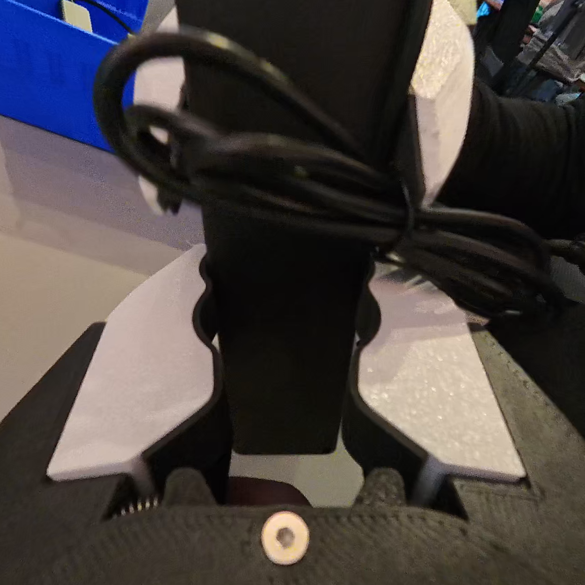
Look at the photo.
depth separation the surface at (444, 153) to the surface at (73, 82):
20.5 cm
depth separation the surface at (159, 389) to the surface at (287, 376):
5.2 cm
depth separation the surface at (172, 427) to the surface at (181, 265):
4.4 cm
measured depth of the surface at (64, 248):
26.7 cm
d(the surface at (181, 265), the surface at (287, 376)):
5.0 cm
